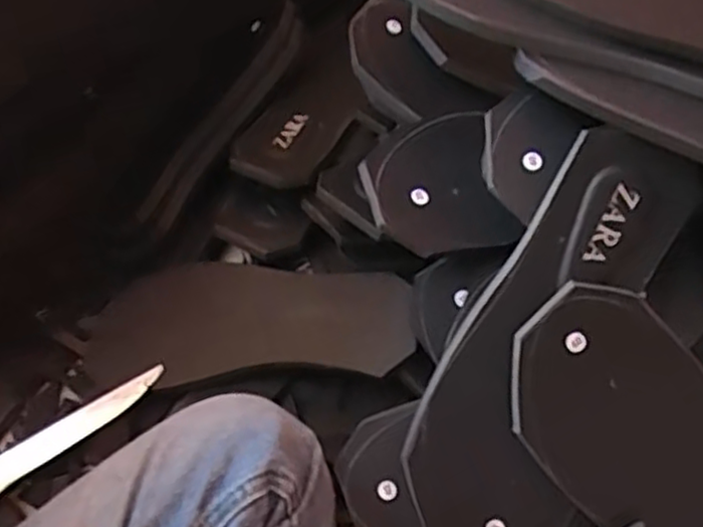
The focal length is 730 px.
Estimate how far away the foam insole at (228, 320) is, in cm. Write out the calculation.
Edges: (89, 331), (411, 314)
Physical size: about 24.2 cm
Apparent size = sqrt((411 - 89)^2 + (331 - 314)^2) = 322 px
Distance from the camera = focal length * physical size / apparent size = 730 * 24.2 / 322 = 54.9 cm
